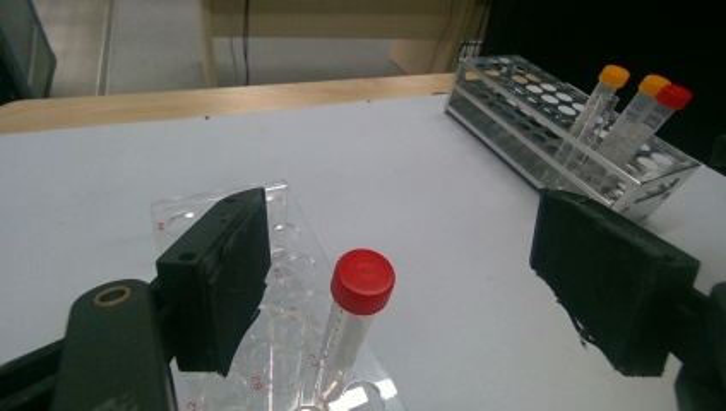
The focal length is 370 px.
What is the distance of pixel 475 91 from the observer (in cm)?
44.6

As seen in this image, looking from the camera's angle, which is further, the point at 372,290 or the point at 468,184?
the point at 468,184

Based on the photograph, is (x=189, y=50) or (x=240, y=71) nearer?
(x=240, y=71)

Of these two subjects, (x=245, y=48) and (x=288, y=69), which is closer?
(x=245, y=48)

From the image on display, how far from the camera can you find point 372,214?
33.1 centimetres

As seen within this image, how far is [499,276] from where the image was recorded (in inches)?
11.87

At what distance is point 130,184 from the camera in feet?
1.020

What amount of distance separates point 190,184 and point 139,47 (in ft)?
7.174

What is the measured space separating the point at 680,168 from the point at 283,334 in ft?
1.204

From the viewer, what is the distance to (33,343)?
0.210 meters

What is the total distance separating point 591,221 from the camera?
0.080m

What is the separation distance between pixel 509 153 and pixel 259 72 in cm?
181.3

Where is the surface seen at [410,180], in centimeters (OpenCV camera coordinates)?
(4.8, -2.5, 37.6)

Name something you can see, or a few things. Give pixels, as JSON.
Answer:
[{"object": "clear plastic tube", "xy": [350, 334]}]

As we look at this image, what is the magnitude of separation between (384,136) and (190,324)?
1.251 feet

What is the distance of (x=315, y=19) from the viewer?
1.477 meters

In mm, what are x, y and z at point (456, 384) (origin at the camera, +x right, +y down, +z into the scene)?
(58, 112, 231)

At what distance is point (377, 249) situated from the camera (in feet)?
0.993
